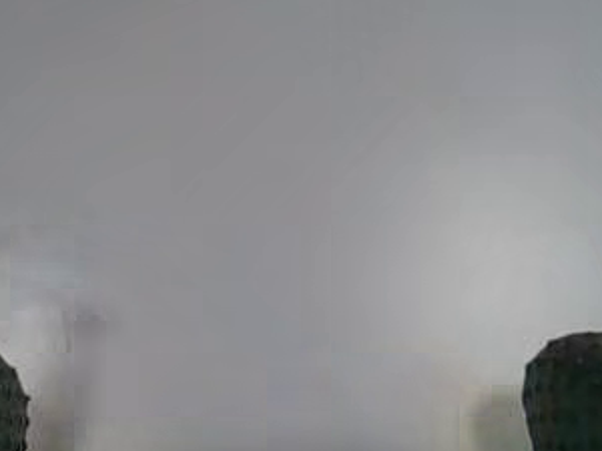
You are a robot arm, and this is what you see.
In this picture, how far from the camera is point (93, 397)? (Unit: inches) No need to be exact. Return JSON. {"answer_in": 6}
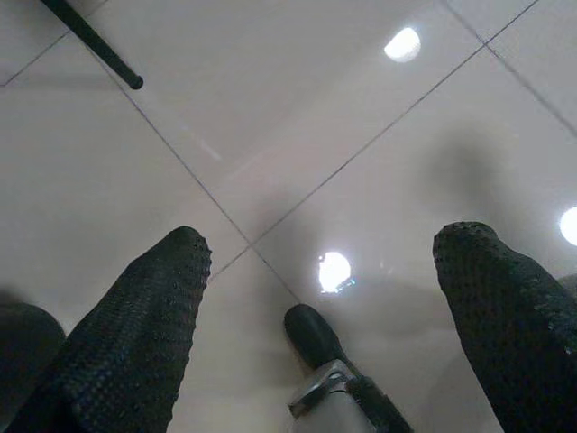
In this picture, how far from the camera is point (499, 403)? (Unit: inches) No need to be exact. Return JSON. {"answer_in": 3}
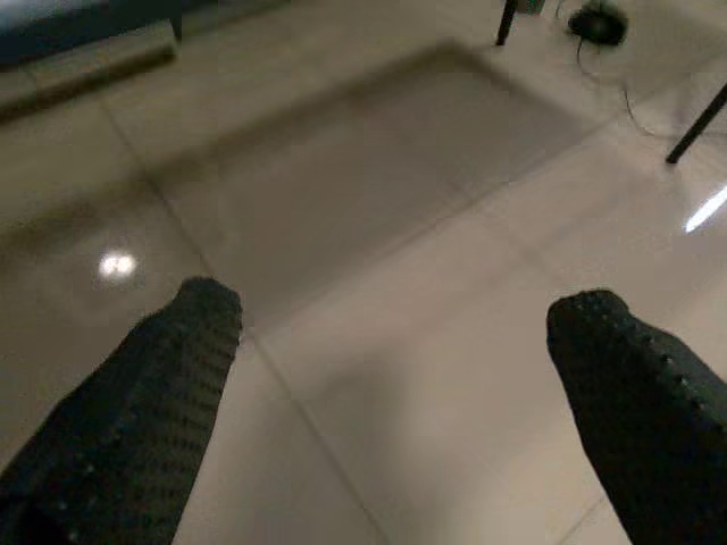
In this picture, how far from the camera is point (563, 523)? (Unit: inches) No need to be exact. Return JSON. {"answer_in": 26}
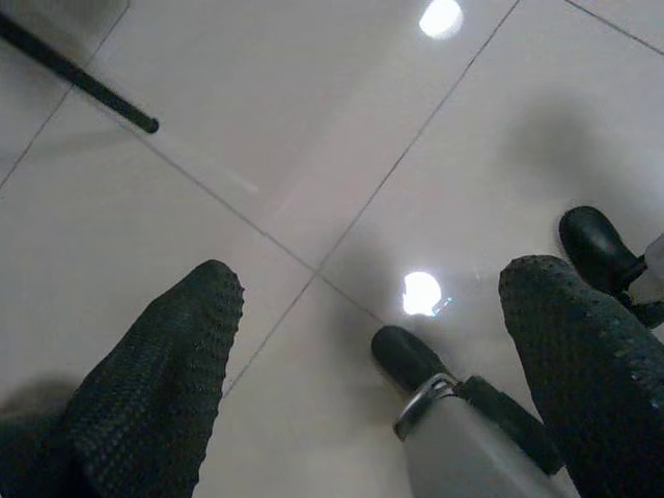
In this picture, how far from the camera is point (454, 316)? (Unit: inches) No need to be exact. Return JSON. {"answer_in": 25}
